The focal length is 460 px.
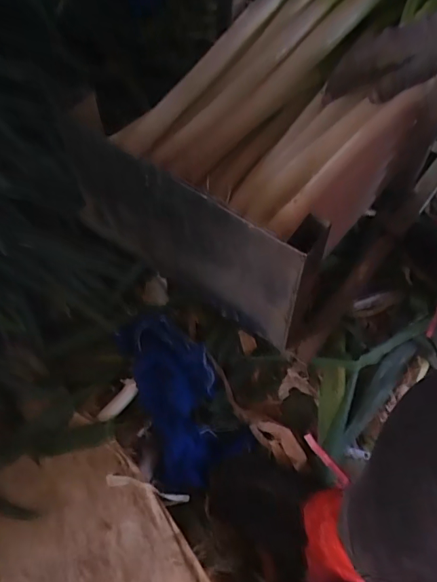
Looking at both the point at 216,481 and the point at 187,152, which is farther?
the point at 216,481

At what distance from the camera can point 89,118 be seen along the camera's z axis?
45.5 centimetres

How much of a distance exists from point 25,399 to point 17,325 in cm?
10.6

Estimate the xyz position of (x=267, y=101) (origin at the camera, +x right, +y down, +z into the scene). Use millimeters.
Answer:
(60, -235, 568)

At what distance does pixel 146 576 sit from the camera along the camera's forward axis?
17.89 inches

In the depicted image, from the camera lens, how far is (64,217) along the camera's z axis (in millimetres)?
689

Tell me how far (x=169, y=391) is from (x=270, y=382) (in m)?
0.151

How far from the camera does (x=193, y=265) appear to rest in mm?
483

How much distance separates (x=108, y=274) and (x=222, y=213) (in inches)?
13.34

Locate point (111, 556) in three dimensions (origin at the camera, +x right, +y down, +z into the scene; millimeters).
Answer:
(-114, 284, 489)

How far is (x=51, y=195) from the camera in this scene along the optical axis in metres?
0.680

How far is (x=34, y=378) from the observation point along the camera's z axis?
2.199 feet

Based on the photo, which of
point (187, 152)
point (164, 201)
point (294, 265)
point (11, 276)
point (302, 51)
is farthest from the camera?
point (11, 276)

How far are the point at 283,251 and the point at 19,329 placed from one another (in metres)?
0.468

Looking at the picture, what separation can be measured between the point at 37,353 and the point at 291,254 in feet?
1.552

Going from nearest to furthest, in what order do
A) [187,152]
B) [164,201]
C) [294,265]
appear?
[294,265], [164,201], [187,152]

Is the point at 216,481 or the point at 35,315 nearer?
the point at 216,481

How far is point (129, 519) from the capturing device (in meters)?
0.517

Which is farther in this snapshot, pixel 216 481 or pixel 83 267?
pixel 83 267

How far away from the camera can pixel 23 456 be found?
1.948ft

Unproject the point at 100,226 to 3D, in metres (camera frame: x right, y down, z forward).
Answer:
(-0.150, -0.081, 0.579)

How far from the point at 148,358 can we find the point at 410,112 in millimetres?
436

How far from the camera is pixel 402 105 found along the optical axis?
47.8cm
